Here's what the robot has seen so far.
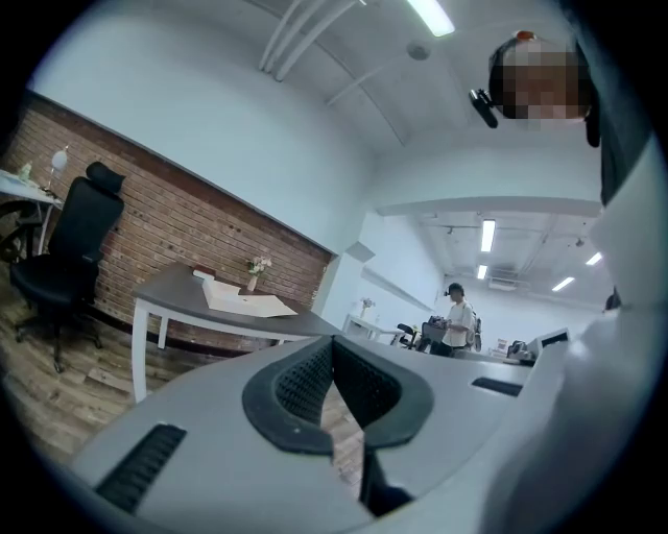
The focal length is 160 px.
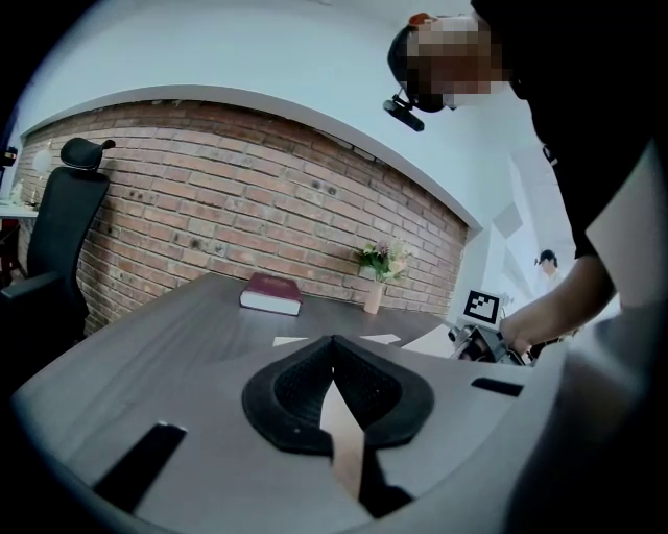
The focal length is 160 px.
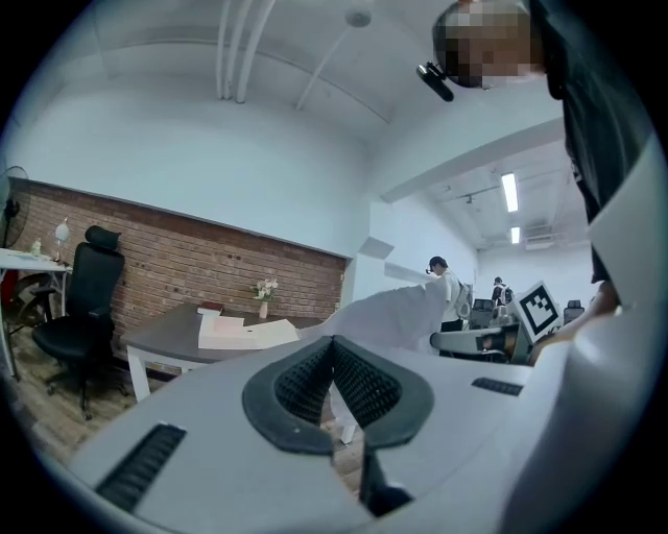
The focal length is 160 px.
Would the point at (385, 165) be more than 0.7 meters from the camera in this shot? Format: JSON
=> {"answer": true}
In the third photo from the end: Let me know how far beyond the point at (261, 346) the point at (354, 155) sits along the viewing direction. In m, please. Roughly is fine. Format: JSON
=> {"answer_m": 0.4}
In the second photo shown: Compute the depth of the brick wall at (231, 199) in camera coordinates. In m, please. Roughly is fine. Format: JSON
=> {"answer_m": 0.5}
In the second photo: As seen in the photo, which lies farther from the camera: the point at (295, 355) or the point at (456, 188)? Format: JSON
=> {"answer": "point at (456, 188)"}
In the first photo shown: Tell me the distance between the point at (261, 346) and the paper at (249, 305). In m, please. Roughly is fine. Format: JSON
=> {"answer_m": 1.1}
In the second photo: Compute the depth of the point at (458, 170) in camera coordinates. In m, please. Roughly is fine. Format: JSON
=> {"answer_m": 0.7}
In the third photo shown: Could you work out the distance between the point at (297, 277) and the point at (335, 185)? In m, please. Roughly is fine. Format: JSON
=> {"answer_m": 1.1}
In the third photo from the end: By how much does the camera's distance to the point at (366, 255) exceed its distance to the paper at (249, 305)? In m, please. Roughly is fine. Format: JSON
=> {"answer_m": 1.2}
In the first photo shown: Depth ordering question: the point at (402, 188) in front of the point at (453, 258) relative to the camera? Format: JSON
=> {"answer": true}
